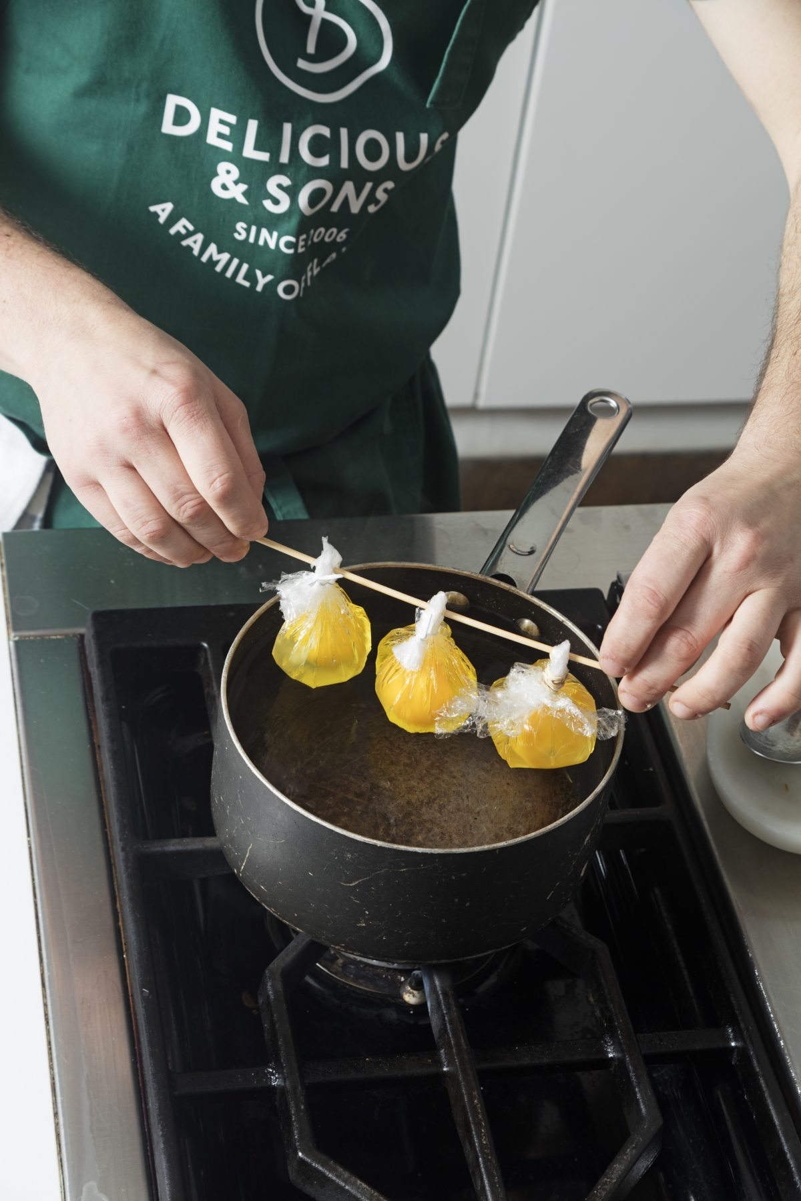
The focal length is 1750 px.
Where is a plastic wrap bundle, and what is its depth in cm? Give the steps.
Position in the image: (536, 716)
Edges: (442, 711), (622, 718)
Span in pixels = √((622 − 442)² + (718 − 711)²) = 180 px
Physical span ≈ 7.8 cm
Distance from the camera = focal length × physical span ÷ span in pixels = 1750 × 7.8 ÷ 180 = 75.8 cm
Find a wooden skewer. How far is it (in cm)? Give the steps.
Position in the image: (422, 603)
Edges: (256, 538), (728, 708)
Span in pixels = √((728 − 256)² + (708 − 538)²) = 502 px
Physical span ≈ 21.9 cm
Distance from the camera = focal length × physical span ÷ span in pixels = 1750 × 21.9 ÷ 502 = 76.3 cm
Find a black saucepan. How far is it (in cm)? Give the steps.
Position in the image: (414, 795)
Edges: (318, 939), (621, 396)
Span in pixels = √((621 − 318)² + (939 − 396)²) = 622 px
Physical span ≈ 27.3 cm
Distance from the camera = focal length × physical span ÷ span in pixels = 1750 × 27.3 ÷ 622 = 76.8 cm
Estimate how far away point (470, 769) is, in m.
0.79
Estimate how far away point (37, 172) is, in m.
0.91
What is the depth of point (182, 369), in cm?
76.6
